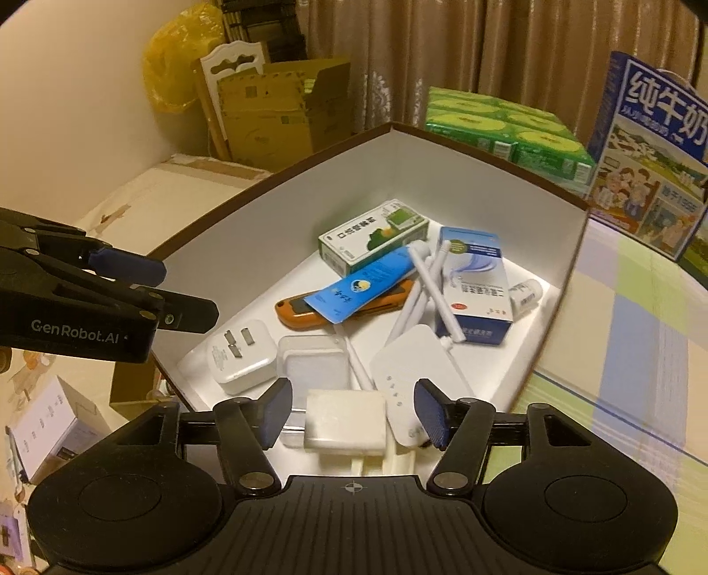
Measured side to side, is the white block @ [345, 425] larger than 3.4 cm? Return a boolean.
true
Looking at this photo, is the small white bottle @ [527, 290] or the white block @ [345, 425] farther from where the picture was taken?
the small white bottle
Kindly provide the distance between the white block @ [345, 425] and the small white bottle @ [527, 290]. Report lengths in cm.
~22.4 cm
